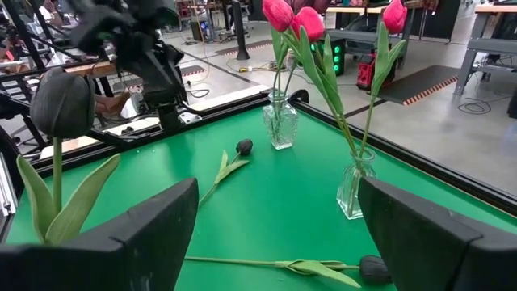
In a horizontally flipped copy of this photo, is the slim vase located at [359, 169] to the left or right of the leaf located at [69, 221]?
Answer:
left
After a horizontal flip (left swapped with right), which half of the image would the slim vase be in, left or right?
Answer:
left
Answer false or true: in the wrist camera view, the gripper is to the left of the leaf.
Answer:
false
Does dragging the dark bud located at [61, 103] leftward take it away from the middle of the image?
Answer:
yes
If a depth image from this camera shows near things brighter, would the dark bud appear darker than the slim vase?
Answer:
no
Does the leaf fail to be farther from the camera than the slim vase?
Answer:
yes
